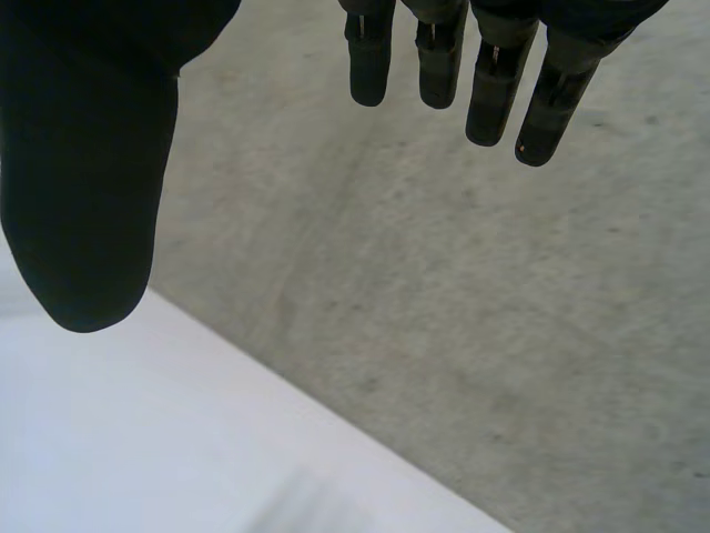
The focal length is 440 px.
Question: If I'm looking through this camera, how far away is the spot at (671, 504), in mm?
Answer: 581 mm.

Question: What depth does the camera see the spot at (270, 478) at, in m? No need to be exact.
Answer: 0.54 m.

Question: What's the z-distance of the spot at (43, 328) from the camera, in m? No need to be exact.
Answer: 0.57 m.

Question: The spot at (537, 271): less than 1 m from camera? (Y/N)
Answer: Y.

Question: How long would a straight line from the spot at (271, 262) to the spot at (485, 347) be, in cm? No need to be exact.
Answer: 37 cm.

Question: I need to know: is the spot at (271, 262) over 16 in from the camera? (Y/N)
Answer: Y.

